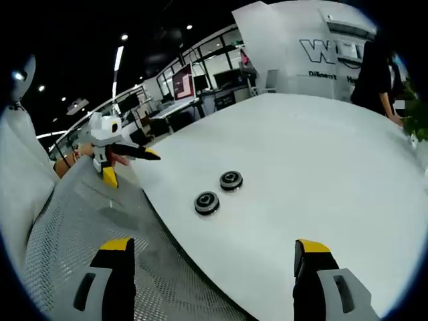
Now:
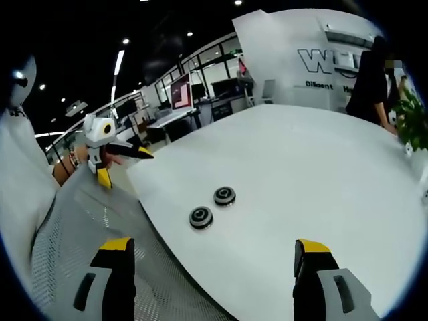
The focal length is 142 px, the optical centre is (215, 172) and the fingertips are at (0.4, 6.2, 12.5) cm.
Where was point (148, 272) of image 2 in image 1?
[152, 263]
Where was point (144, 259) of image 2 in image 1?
[147, 249]
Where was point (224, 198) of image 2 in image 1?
[230, 183]
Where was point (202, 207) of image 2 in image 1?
[207, 192]
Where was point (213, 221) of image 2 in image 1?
[220, 207]
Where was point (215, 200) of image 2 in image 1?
[221, 185]
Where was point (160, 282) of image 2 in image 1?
[164, 273]
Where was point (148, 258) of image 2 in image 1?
[152, 247]
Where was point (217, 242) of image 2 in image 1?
[224, 229]
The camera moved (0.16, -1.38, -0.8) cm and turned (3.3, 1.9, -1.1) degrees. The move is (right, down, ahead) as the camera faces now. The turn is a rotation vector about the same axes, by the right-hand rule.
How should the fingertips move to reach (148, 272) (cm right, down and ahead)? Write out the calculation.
Same point in image 1: (152, 263)
Lens distortion: too large to triangulate
Estimated depth ≈ 15.8 cm
Right of the camera ≈ -10.1 cm
Down from the camera ≈ 15.2 cm
From the fingertips = (right, down, depth) - fingertips = (-10.1, 15.2, 15.8) - (0.4, 6.2, 12.5) = (-10.5, 9.0, 3.3) cm
Between the fingers? no
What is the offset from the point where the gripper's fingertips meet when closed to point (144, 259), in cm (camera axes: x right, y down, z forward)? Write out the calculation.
Same point in image 1: (147, 249)
Lens distortion: too large to triangulate
Estimated depth ≈ 18.3 cm
Right of the camera ≈ -12.0 cm
Down from the camera ≈ 14.7 cm
From the fingertips = (right, down, depth) - fingertips = (-12.0, 14.7, 18.3) - (0.4, 6.2, 12.5) = (-12.4, 8.5, 5.8) cm
Between the fingers? no
